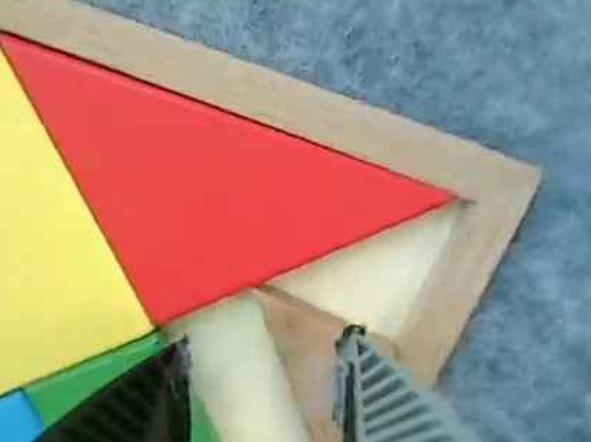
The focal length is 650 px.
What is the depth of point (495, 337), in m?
0.147
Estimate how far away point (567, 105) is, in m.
0.131
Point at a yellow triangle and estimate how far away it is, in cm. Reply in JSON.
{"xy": [33, 298], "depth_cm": 14.6}
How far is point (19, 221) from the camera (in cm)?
14.1
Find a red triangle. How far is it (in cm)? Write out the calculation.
Location: (209, 202)
Edges: (151, 318), (226, 112)
Size in pixels = √((226 - 151)² + (318 - 112)²) = 219 px
True size ≈ 4.7 cm
Depth = focal length × true size / size in pixels = 650 × 4.7 / 219 = 13.9 cm
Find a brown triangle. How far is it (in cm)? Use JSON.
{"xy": [303, 328], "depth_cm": 14.4}
